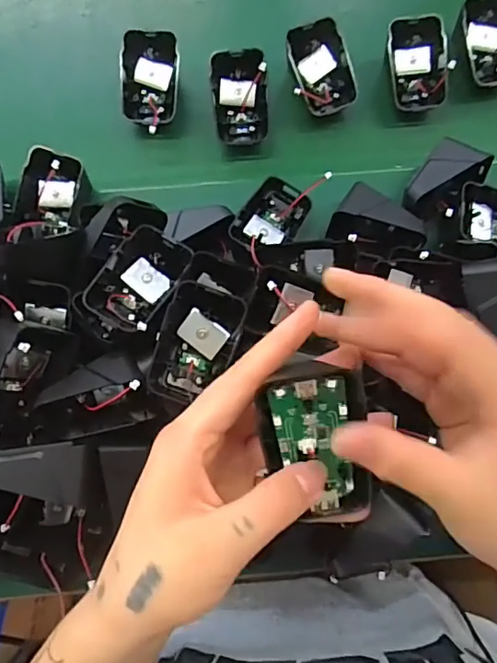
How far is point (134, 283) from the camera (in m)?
0.32
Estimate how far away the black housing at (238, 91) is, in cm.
41.9
